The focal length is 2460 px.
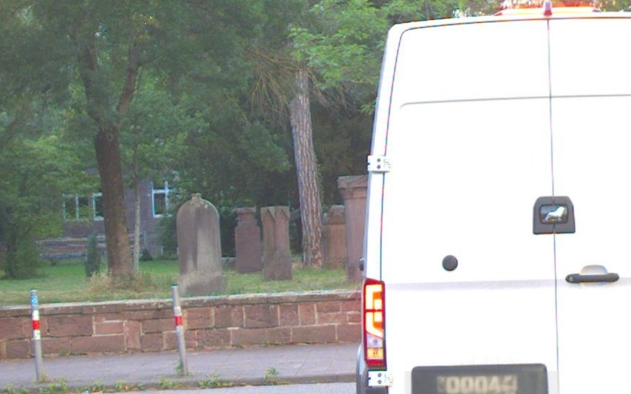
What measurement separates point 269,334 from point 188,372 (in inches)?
81.1

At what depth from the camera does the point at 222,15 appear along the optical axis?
44.8 m

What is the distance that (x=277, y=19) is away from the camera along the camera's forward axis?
43504 mm

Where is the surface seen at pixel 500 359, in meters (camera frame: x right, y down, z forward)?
(0.89, 0.77, 11.73)

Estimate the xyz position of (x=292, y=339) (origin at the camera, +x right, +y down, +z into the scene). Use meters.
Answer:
(-0.27, 1.65, 28.45)

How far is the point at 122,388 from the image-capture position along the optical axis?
83.1 feet

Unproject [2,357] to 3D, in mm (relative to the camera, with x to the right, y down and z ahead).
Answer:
(-3617, 1843, 28498)

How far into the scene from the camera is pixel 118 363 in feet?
91.7

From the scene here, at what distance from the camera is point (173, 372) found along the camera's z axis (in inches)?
1052

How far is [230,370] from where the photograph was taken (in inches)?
1044

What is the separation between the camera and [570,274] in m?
11.7

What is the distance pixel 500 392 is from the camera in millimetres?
11738

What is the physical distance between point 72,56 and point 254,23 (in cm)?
386

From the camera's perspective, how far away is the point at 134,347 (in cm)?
2860

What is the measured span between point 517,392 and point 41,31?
3361 centimetres
